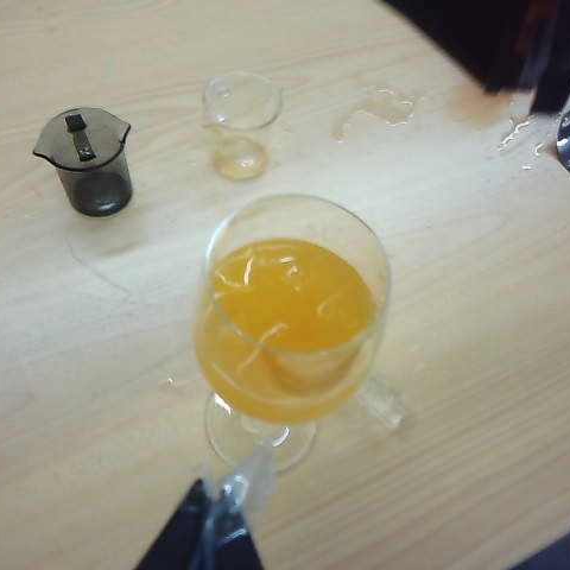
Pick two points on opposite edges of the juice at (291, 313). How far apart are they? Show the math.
True span: about 7.4 cm
Edges: (263, 418), (310, 243)
Span in the image = sqrt((310 - 263)^2 + (418 - 243)^2) = 181 px
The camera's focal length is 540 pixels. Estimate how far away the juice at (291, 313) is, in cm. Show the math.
Distance = focal length * true span / span in the image = 540 * 7.4 / 181 = 22.1 cm
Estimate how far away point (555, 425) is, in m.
0.367
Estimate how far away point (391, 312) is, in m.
0.399
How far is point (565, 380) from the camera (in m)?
0.383
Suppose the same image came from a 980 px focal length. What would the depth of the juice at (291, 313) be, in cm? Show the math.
Distance = focal length * true span / span in the image = 980 * 7.4 / 181 = 40.1 cm
